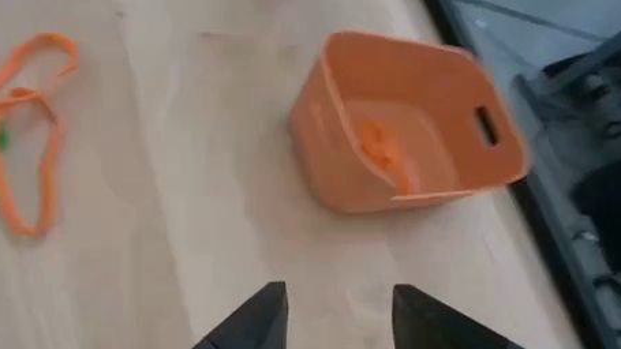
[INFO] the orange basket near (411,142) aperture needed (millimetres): 108
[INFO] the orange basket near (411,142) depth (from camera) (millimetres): 338
